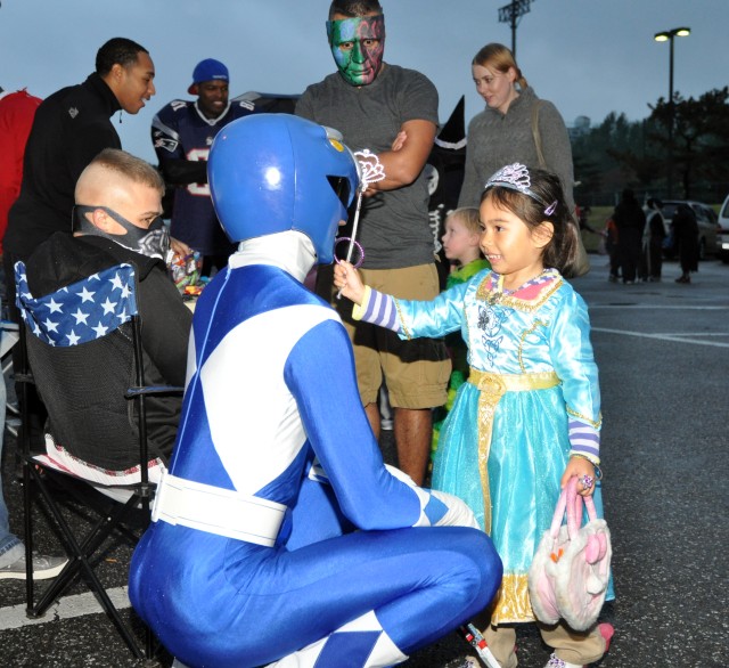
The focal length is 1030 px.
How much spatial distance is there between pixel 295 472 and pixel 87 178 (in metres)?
1.69

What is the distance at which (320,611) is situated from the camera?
2131 mm

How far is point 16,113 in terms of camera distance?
546cm

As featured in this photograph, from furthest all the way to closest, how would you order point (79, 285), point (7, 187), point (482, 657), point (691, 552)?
point (7, 187), point (691, 552), point (79, 285), point (482, 657)

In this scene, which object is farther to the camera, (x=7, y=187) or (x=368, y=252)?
(x=7, y=187)

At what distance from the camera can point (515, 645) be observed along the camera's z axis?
3309 millimetres

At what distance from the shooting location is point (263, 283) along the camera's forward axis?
7.34ft

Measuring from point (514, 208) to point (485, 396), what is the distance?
0.56 meters

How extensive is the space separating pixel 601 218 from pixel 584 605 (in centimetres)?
5255

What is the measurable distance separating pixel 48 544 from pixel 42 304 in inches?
63.7

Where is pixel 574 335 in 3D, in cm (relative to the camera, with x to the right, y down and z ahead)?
(60, 0, 294)

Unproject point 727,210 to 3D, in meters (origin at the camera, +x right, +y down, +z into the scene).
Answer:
(9.17, -3.12, 26.09)

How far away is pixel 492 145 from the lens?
524 centimetres

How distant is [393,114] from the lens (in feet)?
14.8

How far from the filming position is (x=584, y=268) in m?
4.21

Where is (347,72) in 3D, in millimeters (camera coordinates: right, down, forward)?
(-71, -1127, 4453)

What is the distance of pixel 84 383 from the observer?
312cm

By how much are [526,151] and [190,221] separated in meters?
2.42

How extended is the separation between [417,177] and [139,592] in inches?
108

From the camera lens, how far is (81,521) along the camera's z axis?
4629 mm

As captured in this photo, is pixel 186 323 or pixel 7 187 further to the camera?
pixel 7 187

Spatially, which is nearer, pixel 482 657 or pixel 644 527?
pixel 482 657

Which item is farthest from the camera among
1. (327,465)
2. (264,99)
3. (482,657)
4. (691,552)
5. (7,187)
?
(264,99)
